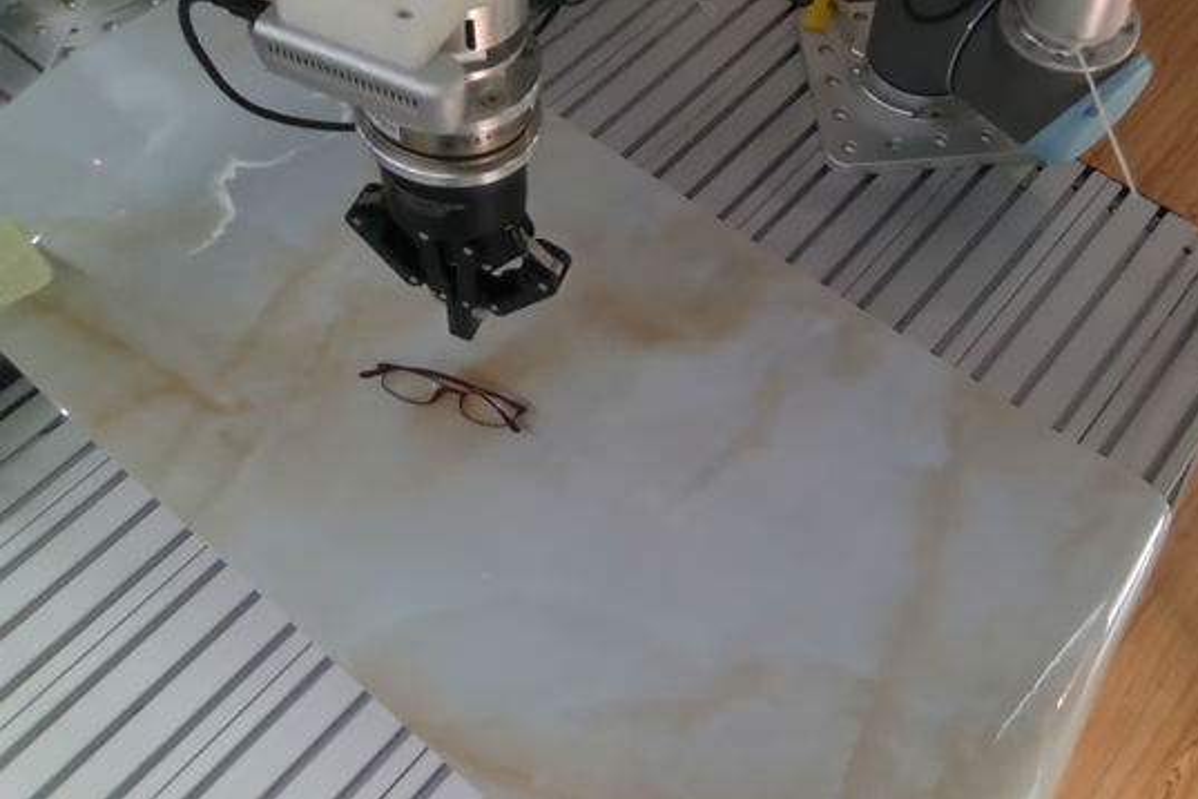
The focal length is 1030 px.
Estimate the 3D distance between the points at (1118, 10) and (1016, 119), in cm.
13.1
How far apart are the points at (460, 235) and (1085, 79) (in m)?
0.558
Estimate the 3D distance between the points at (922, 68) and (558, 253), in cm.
51.8
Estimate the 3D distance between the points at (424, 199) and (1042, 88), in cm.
56.3
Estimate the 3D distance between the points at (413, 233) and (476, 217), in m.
0.059
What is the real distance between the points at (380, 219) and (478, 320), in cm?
8.5
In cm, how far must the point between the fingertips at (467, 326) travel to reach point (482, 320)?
2.4
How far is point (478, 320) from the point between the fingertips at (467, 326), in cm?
2.6
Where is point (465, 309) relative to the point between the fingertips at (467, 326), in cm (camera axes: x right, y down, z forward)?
0.7, -0.8, -3.5
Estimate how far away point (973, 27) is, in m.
0.895
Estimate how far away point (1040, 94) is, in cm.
86.0
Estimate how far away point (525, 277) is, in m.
0.578
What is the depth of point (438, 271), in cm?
58.7
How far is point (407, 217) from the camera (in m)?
0.524
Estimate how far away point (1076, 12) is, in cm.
78.8
